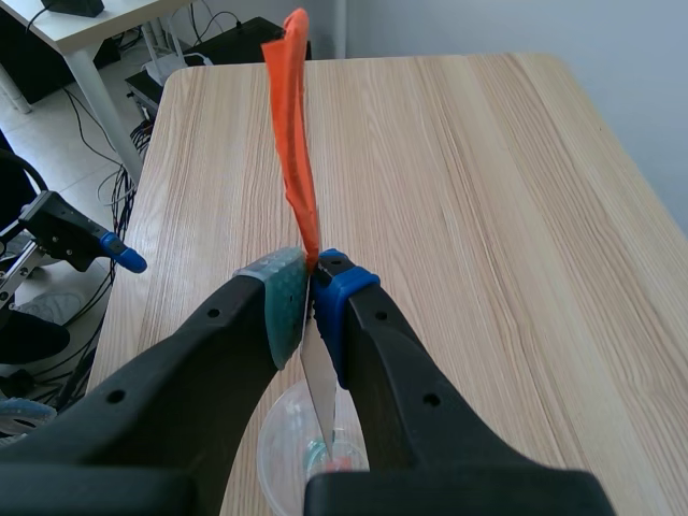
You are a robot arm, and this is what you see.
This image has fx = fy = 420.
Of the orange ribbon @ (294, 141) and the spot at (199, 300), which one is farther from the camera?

The spot at (199, 300) sits farther back.

